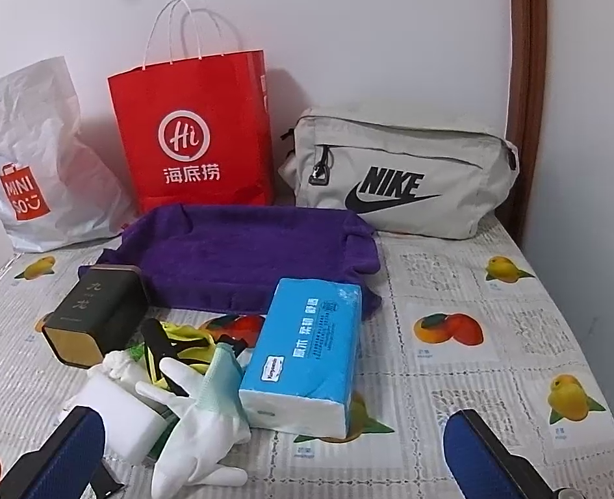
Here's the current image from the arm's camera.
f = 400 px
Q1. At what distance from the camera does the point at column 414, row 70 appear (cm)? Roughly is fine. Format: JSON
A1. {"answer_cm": 67}

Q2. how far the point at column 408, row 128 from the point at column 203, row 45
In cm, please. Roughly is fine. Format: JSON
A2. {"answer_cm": 38}

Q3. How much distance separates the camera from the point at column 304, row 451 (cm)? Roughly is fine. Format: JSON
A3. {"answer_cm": 31}

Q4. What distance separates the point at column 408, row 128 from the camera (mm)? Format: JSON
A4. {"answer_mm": 587}

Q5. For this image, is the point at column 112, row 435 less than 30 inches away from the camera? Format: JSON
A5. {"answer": true}

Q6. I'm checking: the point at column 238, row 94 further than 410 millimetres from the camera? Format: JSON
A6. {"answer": true}

